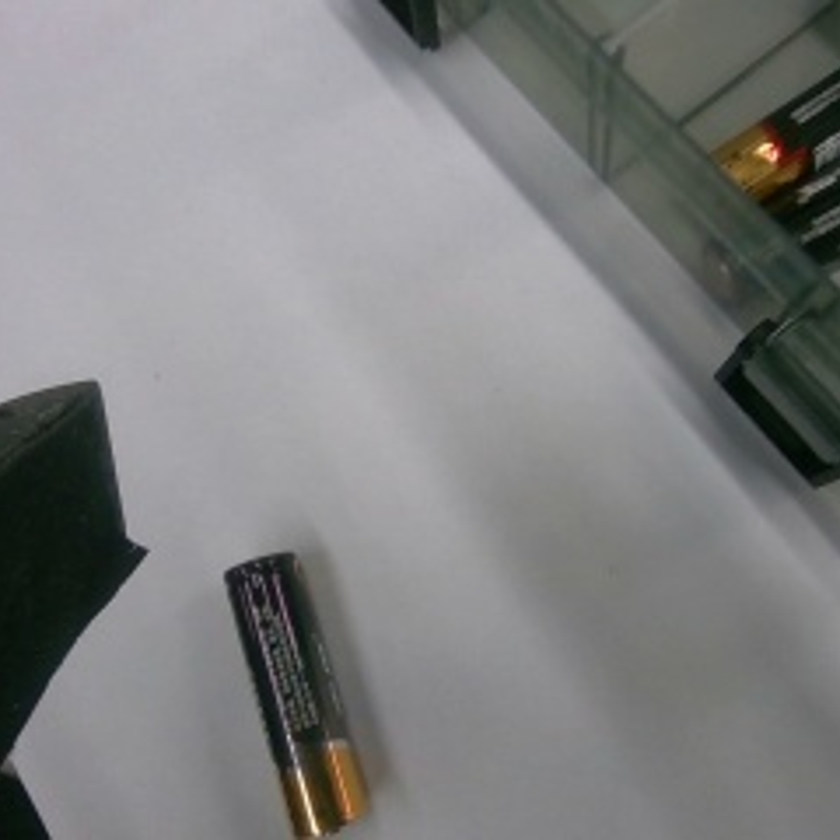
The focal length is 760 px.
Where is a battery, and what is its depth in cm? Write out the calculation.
Position in the image: (288, 663)
Edge pixels: (261, 705), (335, 684)
Size in pixels = sqrt((335 - 261)**2 + (705 - 684)**2) = 77 px
Physical size ~ 1.4 cm
Distance = focal length * physical size / size in pixels = 760 * 1.4 / 77 = 13.8 cm
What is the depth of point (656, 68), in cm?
15.3
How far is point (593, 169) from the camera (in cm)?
15.4
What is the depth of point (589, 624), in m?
0.140
